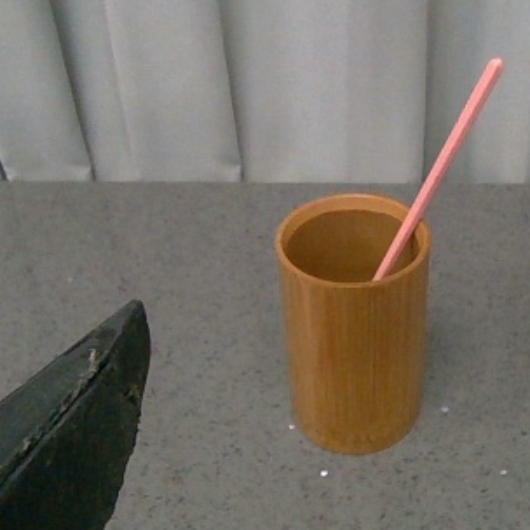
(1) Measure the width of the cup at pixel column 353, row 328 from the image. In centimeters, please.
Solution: ~7.5cm
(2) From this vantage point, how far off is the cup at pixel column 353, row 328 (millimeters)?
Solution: ~349mm
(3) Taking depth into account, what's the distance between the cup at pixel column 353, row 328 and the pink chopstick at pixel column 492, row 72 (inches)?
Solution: ~5.9in
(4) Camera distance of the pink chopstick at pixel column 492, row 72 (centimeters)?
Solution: ~35.8cm
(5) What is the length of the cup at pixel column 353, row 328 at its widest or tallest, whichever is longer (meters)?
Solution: ~0.149m
